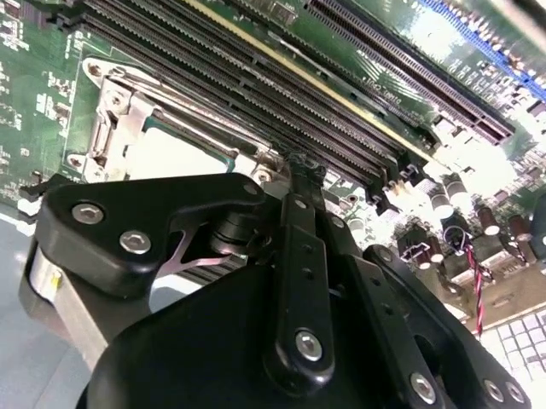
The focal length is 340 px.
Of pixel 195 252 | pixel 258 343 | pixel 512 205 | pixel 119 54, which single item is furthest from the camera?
pixel 512 205

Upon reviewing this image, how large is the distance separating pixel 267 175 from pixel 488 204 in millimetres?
105

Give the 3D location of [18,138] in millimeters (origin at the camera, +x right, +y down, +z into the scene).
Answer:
(-125, -32, 166)

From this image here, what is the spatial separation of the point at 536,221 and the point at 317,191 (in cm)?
10.6

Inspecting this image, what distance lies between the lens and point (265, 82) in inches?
5.05

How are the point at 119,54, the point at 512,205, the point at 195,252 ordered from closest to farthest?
the point at 195,252
the point at 119,54
the point at 512,205

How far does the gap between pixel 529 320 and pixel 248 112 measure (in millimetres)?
153

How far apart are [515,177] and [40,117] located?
0.22 m

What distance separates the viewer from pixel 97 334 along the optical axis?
63 millimetres

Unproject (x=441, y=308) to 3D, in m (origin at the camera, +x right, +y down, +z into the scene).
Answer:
(0.050, 0.031, 0.099)

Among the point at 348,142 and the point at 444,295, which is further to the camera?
the point at 444,295

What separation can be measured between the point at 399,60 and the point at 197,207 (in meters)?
0.08

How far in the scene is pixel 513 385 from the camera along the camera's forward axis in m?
0.08

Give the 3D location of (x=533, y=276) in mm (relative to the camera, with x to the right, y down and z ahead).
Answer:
(121, 34, 154)

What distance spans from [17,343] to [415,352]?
0.34 meters

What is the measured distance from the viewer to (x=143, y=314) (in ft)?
0.23

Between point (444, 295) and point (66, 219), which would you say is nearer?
point (66, 219)

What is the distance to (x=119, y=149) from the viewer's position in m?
0.15

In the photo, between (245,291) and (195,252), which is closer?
(245,291)

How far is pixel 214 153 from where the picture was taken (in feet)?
0.49

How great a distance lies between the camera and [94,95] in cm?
14.4

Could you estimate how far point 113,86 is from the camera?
13.4 cm

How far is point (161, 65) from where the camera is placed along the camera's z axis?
5.08 inches
